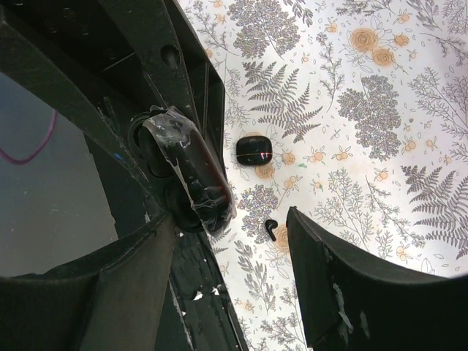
Operator: In which direction and by how much should the end effector translate sideways to align with the earbud? I need it in mm. No need to be exact. Leave out the unit. Use signs: + is right.
Robot: 53
Operator: How much approach distance remains between the fingertips and the earbud? I need it in mm. No need to be exact. Leave out the unit.
Robot: 131
